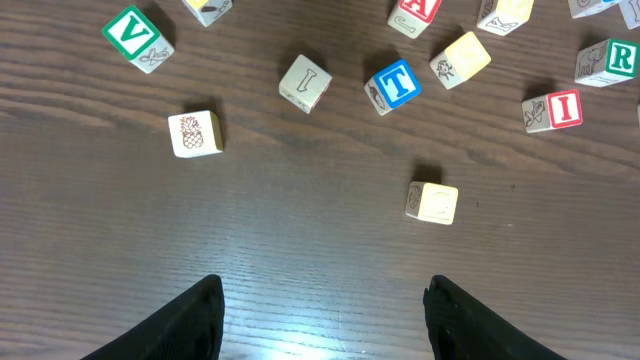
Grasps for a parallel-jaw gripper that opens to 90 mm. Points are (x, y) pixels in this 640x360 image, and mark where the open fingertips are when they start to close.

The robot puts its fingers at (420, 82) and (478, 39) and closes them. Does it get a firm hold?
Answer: Yes

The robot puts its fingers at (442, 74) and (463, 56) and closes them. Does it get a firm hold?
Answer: No

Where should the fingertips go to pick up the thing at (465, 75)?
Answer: [[419, 86], [484, 41]]

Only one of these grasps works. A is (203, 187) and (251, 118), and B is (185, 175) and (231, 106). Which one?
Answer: B

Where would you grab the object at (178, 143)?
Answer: [[167, 142], [234, 131]]

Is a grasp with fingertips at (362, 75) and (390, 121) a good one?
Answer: Yes

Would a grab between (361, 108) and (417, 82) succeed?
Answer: Yes

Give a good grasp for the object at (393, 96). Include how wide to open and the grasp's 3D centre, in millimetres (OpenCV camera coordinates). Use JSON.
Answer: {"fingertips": [[371, 61], [405, 120]], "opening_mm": 58, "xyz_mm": [56, -76, 275]}

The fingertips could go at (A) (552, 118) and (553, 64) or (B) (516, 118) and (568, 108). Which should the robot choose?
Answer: B

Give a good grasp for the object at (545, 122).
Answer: [[514, 138], [566, 87]]

